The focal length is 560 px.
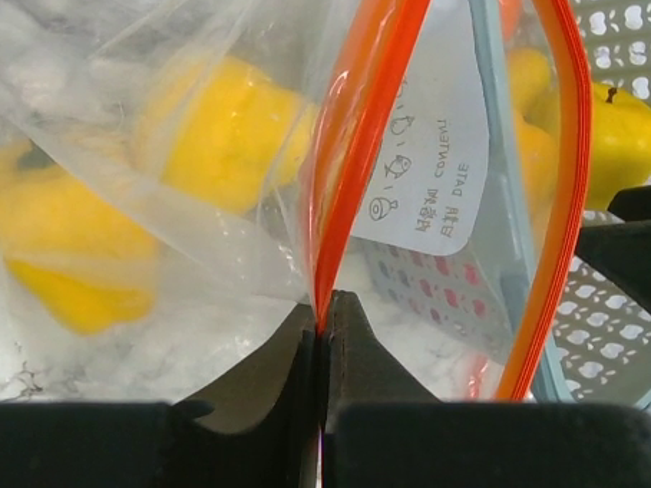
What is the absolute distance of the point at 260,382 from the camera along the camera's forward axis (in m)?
0.086

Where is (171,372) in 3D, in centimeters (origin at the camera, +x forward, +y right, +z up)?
(33.8, -9.1, -7.6)

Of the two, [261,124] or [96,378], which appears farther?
[96,378]

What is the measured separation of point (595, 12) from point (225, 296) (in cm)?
29.3

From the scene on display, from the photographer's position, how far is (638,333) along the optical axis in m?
0.333

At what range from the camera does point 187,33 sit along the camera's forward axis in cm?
31.3

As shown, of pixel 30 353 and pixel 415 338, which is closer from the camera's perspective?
pixel 30 353

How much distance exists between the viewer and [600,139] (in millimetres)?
305

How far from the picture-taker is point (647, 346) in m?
0.326

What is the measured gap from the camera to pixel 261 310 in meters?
0.366

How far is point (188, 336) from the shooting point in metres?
0.340

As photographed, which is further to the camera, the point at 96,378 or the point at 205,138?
the point at 96,378

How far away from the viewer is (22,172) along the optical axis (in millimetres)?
273

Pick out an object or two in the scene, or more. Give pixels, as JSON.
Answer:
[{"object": "orange zipper", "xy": [364, 96]}]

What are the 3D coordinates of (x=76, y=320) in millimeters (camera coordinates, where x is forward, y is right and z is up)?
(290, -125, -39)

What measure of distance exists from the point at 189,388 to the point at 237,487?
31.3cm

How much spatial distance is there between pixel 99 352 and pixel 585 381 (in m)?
0.279

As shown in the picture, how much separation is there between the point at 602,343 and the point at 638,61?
177 millimetres
